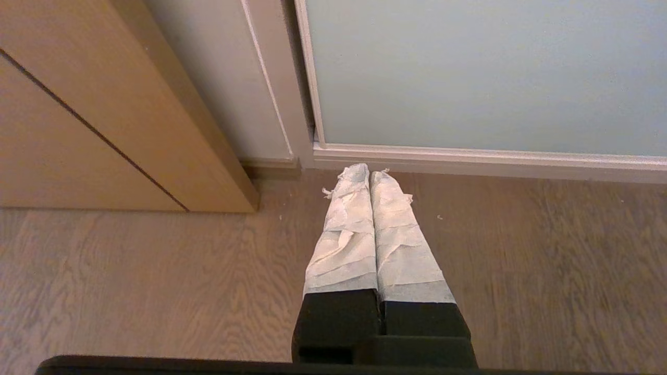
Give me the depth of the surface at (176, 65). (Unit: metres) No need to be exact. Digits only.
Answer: 0.41
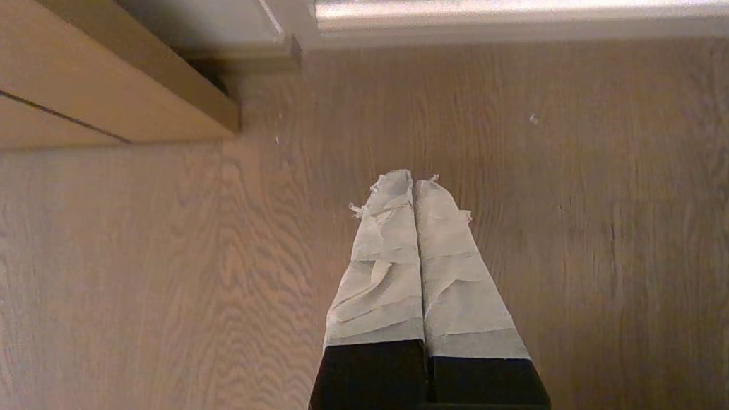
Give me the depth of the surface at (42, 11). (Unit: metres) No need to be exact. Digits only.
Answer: 0.30
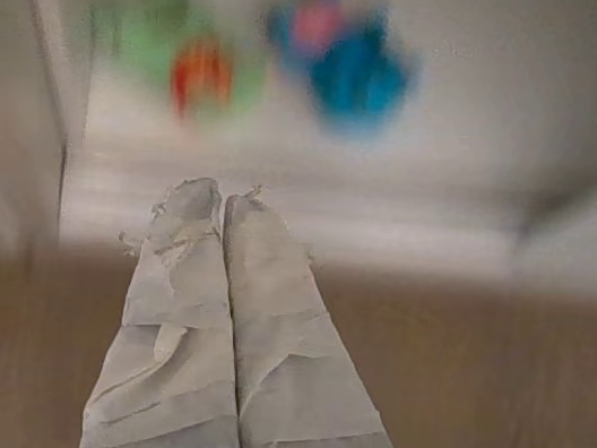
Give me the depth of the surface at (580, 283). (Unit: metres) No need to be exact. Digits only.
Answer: 0.92
